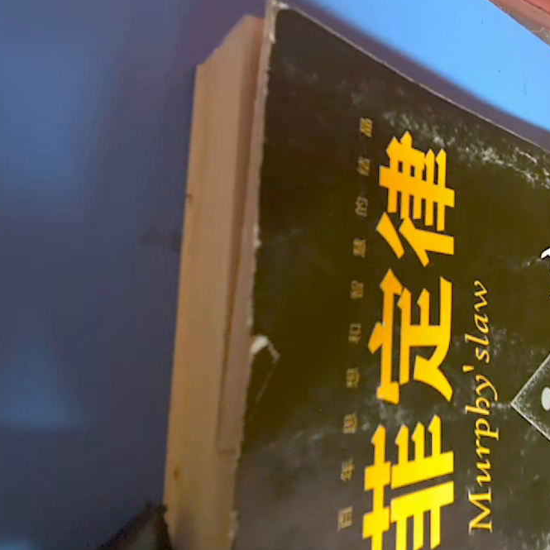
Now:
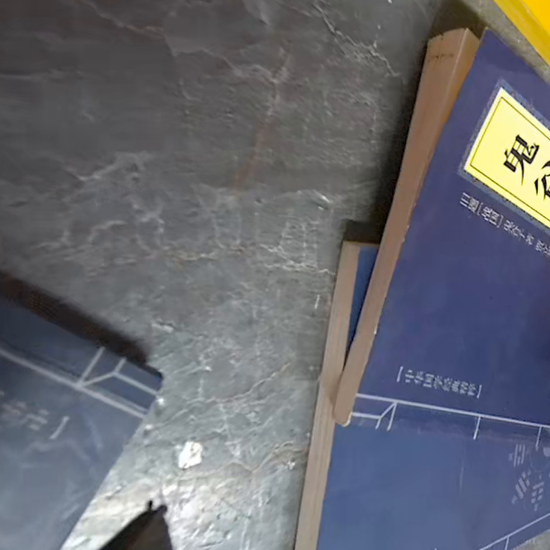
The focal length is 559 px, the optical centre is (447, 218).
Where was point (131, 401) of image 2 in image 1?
out of view
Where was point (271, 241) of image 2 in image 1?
out of view
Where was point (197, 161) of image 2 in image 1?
out of view
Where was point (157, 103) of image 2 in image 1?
out of view
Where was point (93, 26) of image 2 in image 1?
out of view
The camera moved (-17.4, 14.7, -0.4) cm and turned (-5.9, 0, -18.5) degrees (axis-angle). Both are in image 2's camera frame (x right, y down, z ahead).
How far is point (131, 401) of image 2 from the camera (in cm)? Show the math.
Same point in image 1: out of view, so can't triangulate
Estimated depth ≈ 13.4 cm
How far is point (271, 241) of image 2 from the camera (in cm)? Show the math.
Same point in image 1: out of view, so can't triangulate
Estimated depth ≈ 16.8 cm
